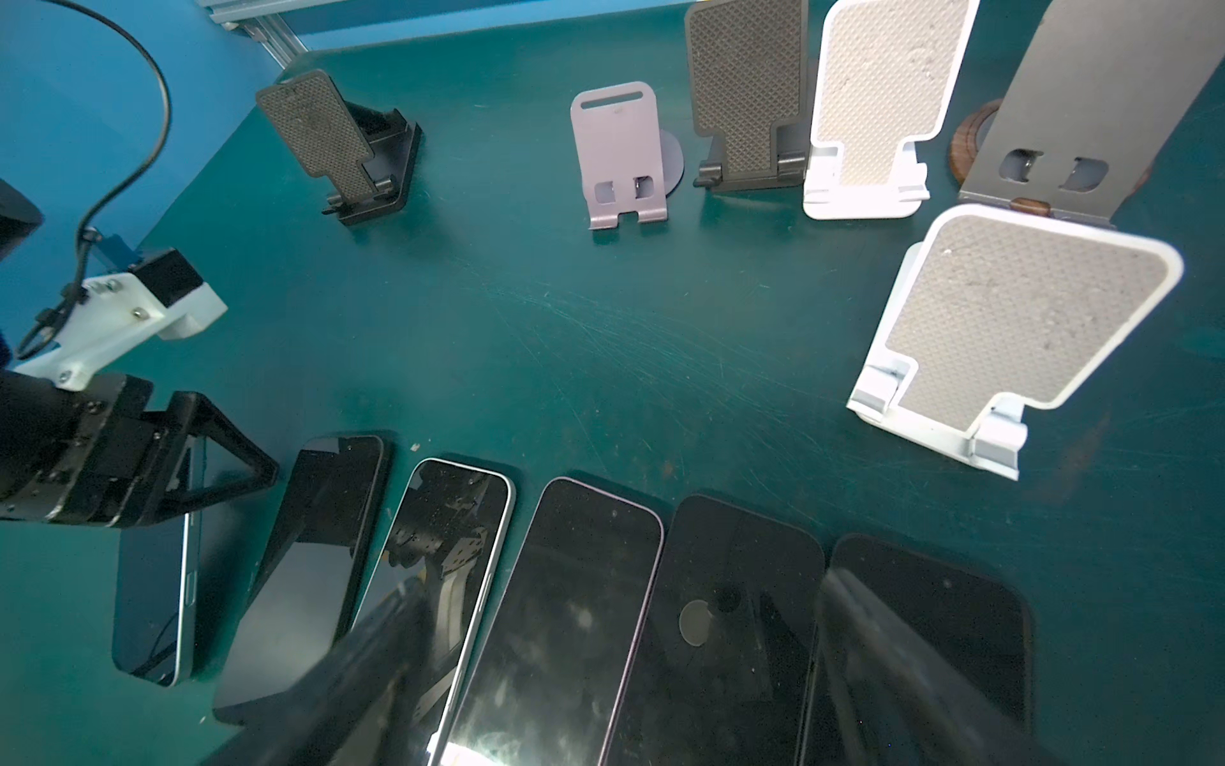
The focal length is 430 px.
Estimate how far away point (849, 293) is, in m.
0.253
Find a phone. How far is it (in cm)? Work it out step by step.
Pixel: (542, 698)
Opposite edges: (495, 618), (626, 674)
Apparent span = sqrt((626 - 495)^2 + (674 - 618)^2) = 142 px
Actual span: about 7.1 cm
Depth = focal length * actual span / apparent span = 430 * 7.1 / 142 = 21.5 cm
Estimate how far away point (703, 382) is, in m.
0.251
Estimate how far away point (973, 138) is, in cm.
26.9
